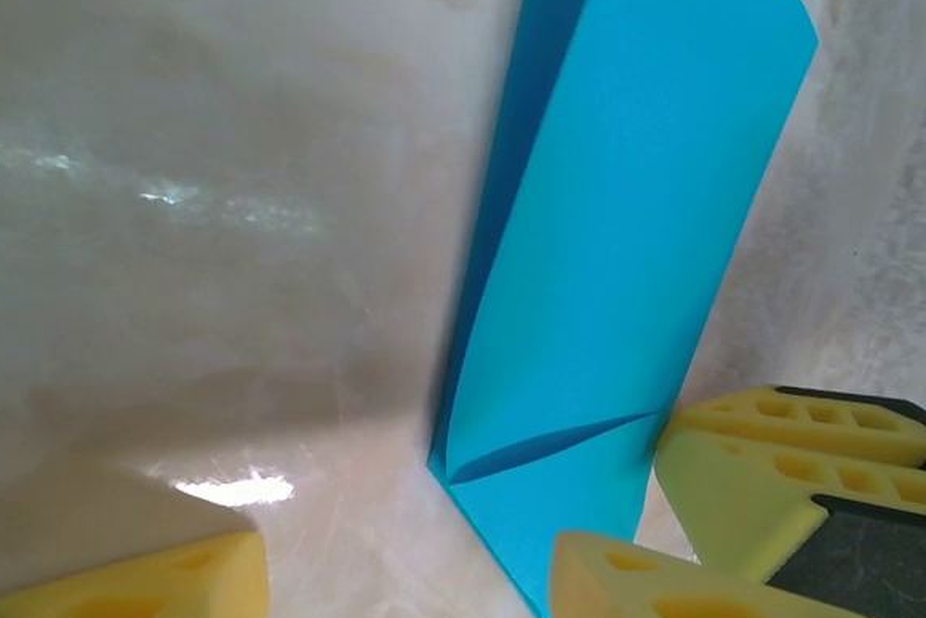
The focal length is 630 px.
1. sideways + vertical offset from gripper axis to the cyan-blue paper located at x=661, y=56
4.7 centimetres to the right / 6.6 centimetres up
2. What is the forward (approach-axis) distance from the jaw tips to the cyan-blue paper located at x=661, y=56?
about 5.8 centimetres
